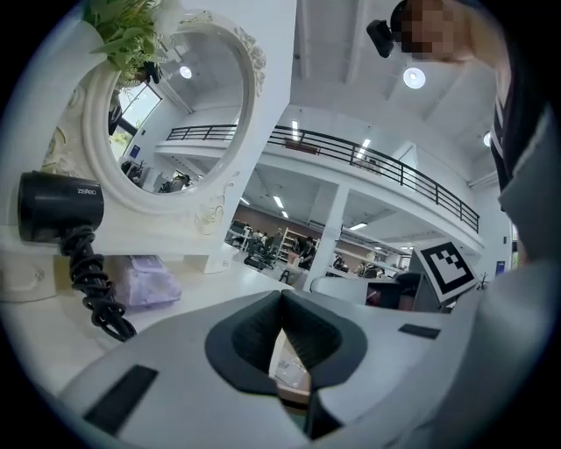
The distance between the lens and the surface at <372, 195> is 225 cm.
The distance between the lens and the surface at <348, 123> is 322 cm.
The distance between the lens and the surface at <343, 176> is 240 cm.
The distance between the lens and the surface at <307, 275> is 237 cm.
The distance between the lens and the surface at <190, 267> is 38 cm.
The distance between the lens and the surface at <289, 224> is 560 cm.
